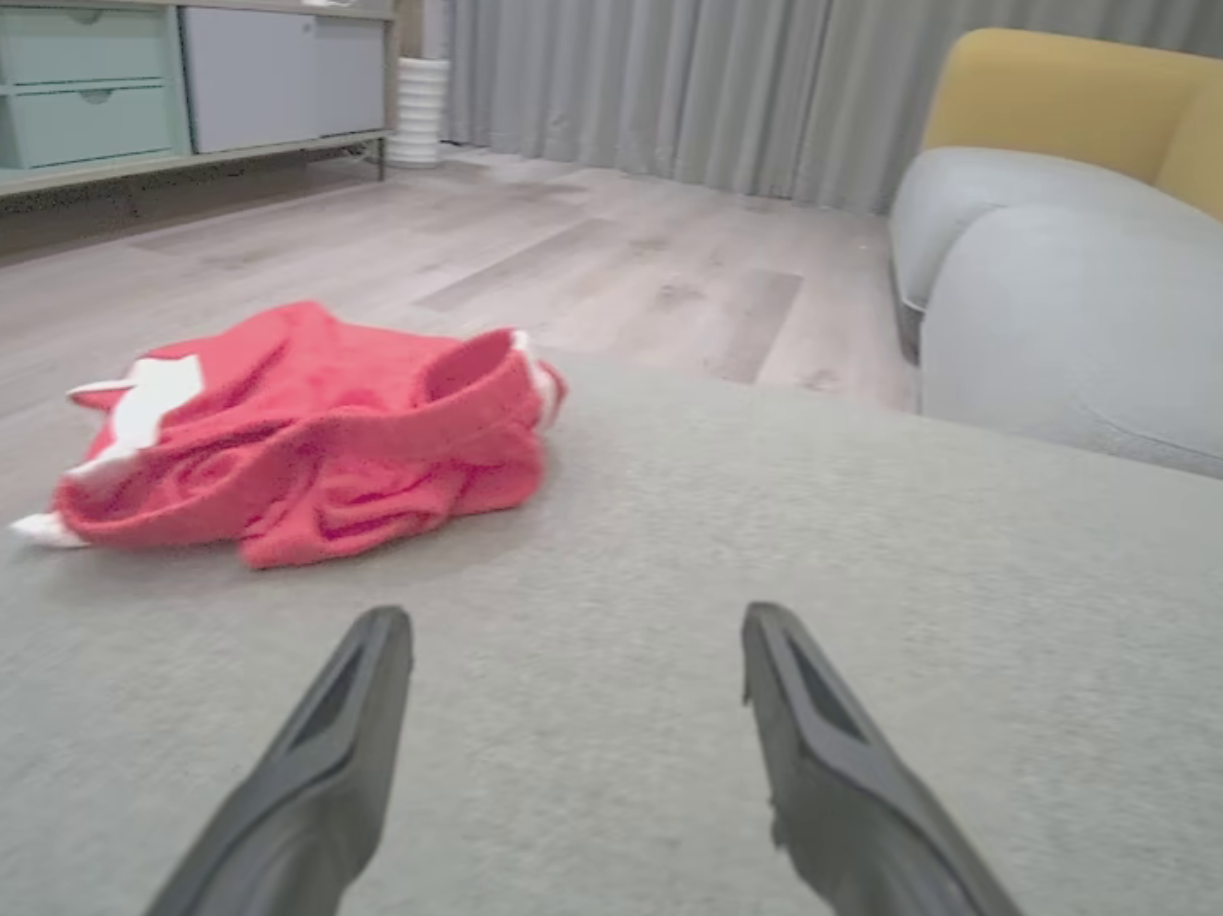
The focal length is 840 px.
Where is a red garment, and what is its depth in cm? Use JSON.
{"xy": [309, 435], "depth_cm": 26.7}
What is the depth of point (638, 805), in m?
0.200
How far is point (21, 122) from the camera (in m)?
1.588
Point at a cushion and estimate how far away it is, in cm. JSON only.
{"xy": [1155, 344], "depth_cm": 68.6}
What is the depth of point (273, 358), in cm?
35.7
